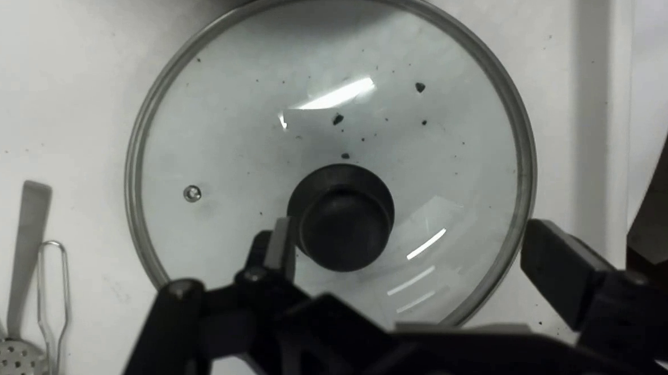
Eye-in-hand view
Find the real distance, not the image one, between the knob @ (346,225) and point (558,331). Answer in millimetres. 207 mm.
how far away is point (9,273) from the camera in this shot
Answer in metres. 0.266 m.
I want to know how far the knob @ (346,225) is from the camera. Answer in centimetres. 21.5 cm.
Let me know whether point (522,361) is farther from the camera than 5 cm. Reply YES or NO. YES.
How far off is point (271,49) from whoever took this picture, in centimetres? 24.2 cm.
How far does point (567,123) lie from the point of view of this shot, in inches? 10.5 in.
